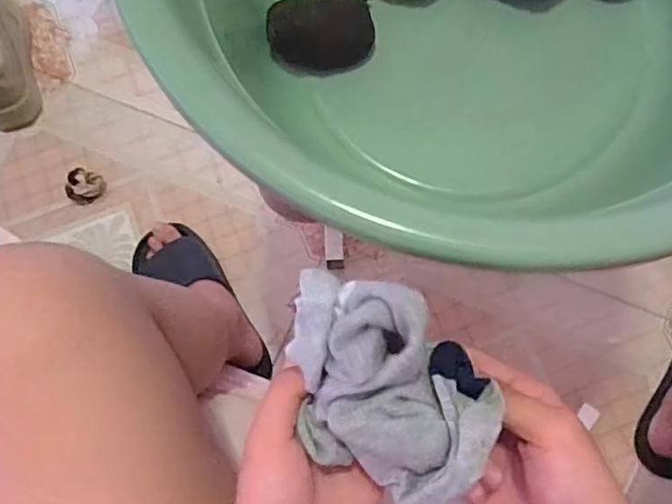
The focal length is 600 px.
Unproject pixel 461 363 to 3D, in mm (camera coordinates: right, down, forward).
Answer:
(61, 54, 289)

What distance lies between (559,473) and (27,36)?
1065 millimetres

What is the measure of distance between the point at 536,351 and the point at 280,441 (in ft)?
2.188

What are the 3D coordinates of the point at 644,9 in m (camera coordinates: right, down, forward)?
(0.260, -0.204, 0.504)

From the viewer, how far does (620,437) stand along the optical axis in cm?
81.2

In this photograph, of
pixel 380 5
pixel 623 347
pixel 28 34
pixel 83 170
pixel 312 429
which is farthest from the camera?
pixel 28 34

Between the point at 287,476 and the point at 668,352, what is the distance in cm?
74.9

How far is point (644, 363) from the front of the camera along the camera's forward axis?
83.6 cm

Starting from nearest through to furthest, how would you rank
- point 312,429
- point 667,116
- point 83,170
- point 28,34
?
point 312,429, point 667,116, point 83,170, point 28,34

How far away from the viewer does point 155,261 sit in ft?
2.901

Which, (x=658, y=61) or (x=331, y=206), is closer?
(x=331, y=206)

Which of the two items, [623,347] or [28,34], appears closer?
[623,347]

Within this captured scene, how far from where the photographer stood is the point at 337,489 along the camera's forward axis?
31.2 cm

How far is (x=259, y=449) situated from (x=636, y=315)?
741 millimetres

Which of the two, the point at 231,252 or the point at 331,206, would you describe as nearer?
the point at 331,206

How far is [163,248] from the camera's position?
883mm

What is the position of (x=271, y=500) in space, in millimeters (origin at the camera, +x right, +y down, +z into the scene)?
(-30, 115, 276)

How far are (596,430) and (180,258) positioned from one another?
2.094 ft

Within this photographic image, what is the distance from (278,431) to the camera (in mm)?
287

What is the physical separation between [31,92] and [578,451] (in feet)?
3.247

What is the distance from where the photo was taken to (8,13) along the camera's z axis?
0.988 meters

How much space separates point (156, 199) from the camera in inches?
36.79

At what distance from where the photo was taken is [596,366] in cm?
84.1
